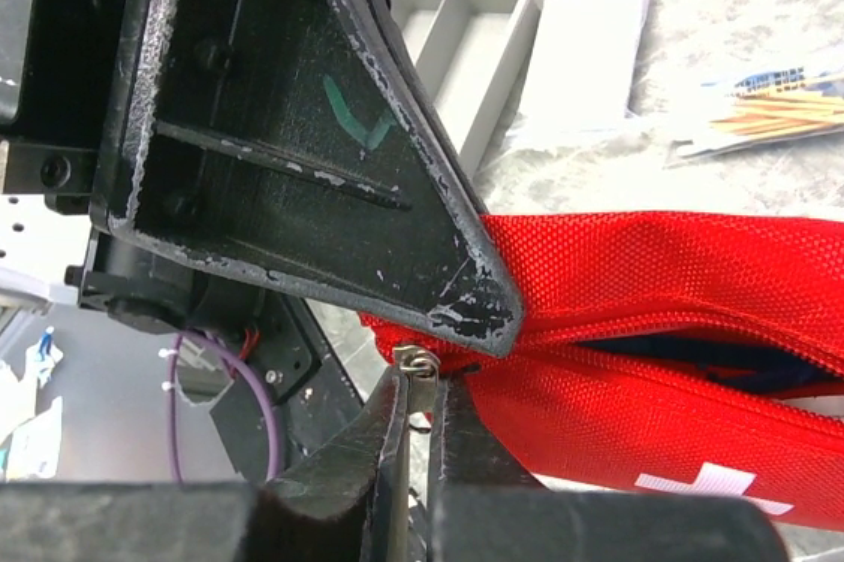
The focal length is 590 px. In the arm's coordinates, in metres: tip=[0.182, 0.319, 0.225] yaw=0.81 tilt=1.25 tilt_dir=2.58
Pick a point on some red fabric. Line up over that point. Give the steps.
Red fabric: pixel (823, 289)
Going straight down, the gripper lands at: (638, 446)
Offset right in the picture ≈ 0.087 m
Offset up in the picture ≈ 0.006 m
Picture right, in the arm's axes = (cos(yaw), sin(yaw)) = (cos(0.81), sin(0.81)) = (0.689, 0.724)
Picture up, in the arm's axes = (-sin(yaw), cos(yaw)) = (-0.724, 0.689)
Move = offset right · picture right + offset up · picture up = 0.087 · (0.689, 0.724) + 0.006 · (-0.724, 0.689) = (0.056, 0.067) m
New position = tip + move = (0.182, 0.319) + (0.056, 0.067) = (0.238, 0.386) m
Distance to move = √(0.056² + 0.067²) = 0.087 m
Lined up before moving (within 0.02 m)? 0.087 ≥ 0.02, so no
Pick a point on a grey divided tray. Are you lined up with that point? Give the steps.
Grey divided tray: pixel (469, 26)
Going straight down, the gripper lands at: (638, 446)
Offset right in the picture ≈ -0.095 m
Offset up in the picture ≈ 0.324 m
Picture right, in the arm's axes = (cos(yaw), sin(yaw)) = (cos(0.81), sin(0.81)) = (0.689, 0.724)
Picture up, in the arm's axes = (-sin(yaw), cos(yaw)) = (-0.724, 0.689)
Move = offset right · picture right + offset up · picture up = -0.095 · (0.689, 0.724) + 0.324 · (-0.724, 0.689) = (-0.300, 0.154) m
New position = tip + move = (0.182, 0.319) + (-0.300, 0.154) = (-0.118, 0.473) m
Distance to move = √((-0.300)² + 0.154²) = 0.337 m
Lined up (within 0.02 m)? 0.337 ≥ 0.02, so no
